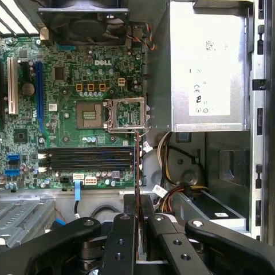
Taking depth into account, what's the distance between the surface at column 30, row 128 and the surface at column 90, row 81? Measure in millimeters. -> About 122mm
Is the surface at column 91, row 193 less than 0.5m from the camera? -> Yep
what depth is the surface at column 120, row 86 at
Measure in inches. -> About 14.3in
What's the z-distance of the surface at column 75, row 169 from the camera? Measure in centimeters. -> About 35.7cm
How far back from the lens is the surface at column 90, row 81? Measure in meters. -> About 0.359m
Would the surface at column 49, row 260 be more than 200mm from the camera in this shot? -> Nope
